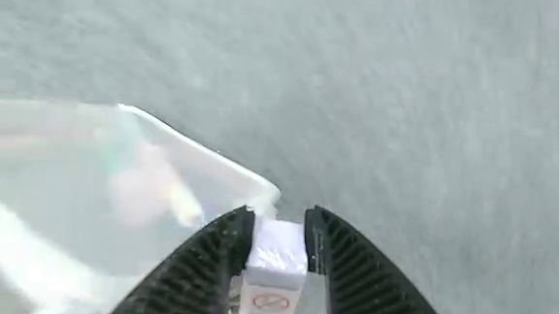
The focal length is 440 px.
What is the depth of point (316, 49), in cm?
32.5
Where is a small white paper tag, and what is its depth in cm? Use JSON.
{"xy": [271, 292], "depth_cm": 12.7}
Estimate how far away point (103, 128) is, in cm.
29.5
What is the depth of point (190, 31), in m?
0.312
